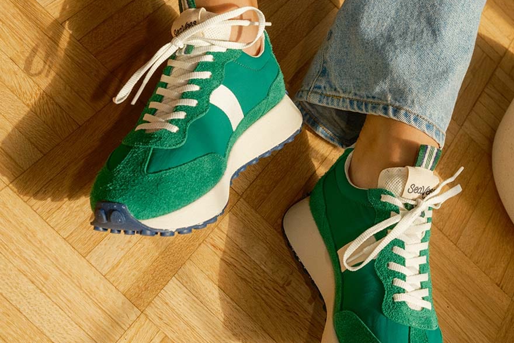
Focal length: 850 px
The depth at the cream midsole at x=326, y=286 is 0.823 metres.
In camera coordinates, the green suede sneaker at x=377, y=284 has a depth of 0.785 metres.
